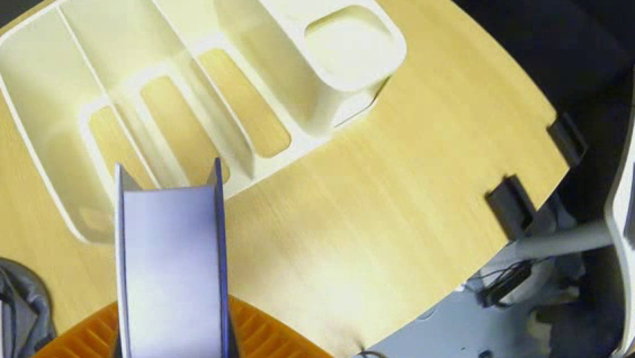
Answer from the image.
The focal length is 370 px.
I want to know how far the spot at pixel (65, 17) is from the camera. -> 24.4 cm
Compute the depth of the spot at pixel (91, 37) in camera coordinates. -> 29.0 cm
How far off is the spot at pixel (211, 300) from whoever took this picture? -> 11.6 cm
